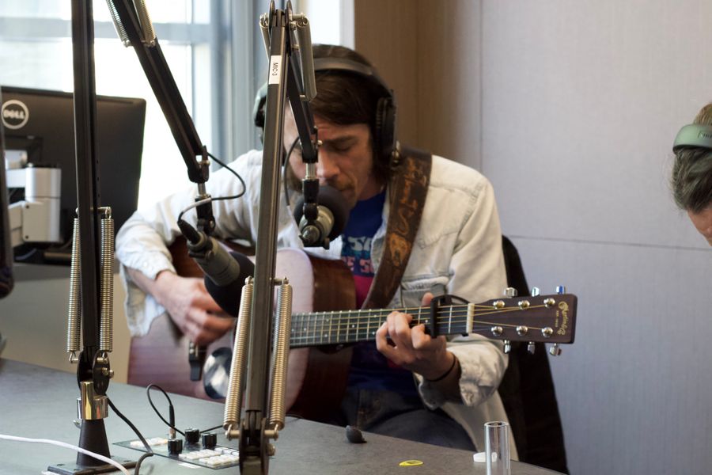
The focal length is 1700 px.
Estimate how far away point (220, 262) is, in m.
2.18
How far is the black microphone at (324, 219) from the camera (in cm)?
247.3
